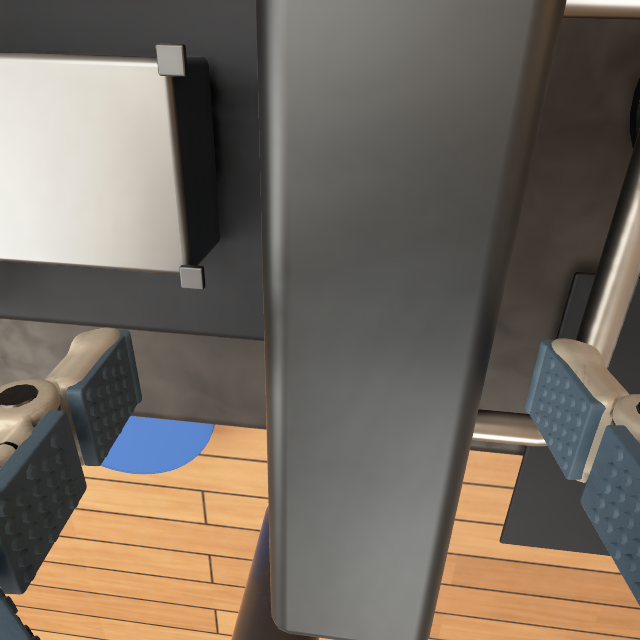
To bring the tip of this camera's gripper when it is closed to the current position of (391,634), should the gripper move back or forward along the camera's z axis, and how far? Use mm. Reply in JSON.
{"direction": "forward", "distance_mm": 41}

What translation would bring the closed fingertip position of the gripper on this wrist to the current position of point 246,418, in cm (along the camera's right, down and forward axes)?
(-6.1, 6.4, 26.2)

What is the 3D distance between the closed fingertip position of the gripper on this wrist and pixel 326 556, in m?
0.07

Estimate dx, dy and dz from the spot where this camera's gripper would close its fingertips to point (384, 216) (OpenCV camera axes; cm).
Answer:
(1.0, -3.6, -2.7)

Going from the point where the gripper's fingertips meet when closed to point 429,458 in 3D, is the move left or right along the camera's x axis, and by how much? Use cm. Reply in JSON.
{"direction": "right", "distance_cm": 2.7}

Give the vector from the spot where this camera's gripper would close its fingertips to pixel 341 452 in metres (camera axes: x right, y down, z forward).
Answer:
(0.002, 0.024, 0.005)

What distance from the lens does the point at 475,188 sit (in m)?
0.11

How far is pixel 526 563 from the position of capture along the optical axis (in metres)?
1.48

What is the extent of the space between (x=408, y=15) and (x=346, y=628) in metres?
0.19

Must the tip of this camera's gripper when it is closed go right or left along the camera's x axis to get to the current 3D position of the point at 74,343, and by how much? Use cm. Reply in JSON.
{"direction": "left", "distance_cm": 6.4}

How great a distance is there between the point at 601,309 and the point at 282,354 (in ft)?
0.34

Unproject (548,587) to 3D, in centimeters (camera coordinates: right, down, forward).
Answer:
(67.6, 79.2, 152.0)

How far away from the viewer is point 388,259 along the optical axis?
0.12m

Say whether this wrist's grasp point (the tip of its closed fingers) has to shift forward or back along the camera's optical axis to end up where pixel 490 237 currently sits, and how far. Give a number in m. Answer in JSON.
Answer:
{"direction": "back", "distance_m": 0.028}

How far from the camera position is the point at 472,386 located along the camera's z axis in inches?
5.15

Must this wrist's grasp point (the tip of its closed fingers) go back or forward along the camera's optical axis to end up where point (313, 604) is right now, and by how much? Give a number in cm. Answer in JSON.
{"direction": "forward", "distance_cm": 3.9}

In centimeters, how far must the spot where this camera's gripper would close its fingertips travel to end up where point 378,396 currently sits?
1.5

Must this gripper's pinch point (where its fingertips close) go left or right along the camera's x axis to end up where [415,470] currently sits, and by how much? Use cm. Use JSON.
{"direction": "right", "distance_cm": 2.3}

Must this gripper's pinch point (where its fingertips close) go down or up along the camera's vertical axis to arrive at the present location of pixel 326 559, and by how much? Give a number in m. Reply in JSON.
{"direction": "down", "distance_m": 0.065}
